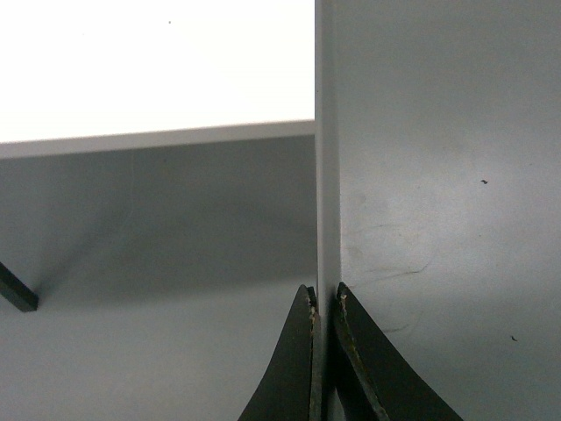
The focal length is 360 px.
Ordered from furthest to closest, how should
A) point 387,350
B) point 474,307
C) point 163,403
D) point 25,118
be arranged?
point 163,403
point 25,118
point 474,307
point 387,350

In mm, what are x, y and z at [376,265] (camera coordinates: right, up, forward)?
(27, -14, 109)

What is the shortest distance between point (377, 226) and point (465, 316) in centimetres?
3.7

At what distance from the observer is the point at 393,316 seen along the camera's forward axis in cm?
10.3

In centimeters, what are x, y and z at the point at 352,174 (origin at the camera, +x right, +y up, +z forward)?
(2.2, 1.6, 12.4)

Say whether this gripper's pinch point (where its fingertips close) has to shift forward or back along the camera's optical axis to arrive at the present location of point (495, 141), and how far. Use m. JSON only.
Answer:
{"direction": "forward", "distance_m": 0.027}

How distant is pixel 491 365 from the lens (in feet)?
0.342

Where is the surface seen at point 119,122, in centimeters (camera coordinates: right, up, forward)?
(-13.5, 7.7, 28.2)

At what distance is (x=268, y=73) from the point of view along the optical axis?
0.971ft

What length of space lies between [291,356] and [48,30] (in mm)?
395

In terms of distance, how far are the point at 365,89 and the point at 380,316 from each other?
0.098 m

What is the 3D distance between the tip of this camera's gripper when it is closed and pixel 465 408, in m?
0.051

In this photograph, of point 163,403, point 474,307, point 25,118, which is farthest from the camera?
point 163,403

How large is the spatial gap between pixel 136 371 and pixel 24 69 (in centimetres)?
75.9

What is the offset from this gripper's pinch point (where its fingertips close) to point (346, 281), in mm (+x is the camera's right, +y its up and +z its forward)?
(10, 3, 15)

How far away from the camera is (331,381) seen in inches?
3.69

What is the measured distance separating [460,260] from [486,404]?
42 millimetres

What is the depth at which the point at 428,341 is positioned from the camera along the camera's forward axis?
10.6cm

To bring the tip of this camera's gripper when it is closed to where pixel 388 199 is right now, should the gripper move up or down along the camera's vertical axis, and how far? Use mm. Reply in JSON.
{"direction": "up", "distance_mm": 29}

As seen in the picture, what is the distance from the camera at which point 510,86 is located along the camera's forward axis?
0.434 ft

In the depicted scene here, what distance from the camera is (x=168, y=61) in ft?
1.029

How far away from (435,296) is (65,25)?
0.395 m

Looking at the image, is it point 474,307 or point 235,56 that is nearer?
point 474,307

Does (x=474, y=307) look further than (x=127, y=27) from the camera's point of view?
No

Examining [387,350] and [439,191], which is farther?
[439,191]

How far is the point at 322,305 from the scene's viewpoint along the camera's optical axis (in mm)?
95

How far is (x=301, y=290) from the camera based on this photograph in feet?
0.298
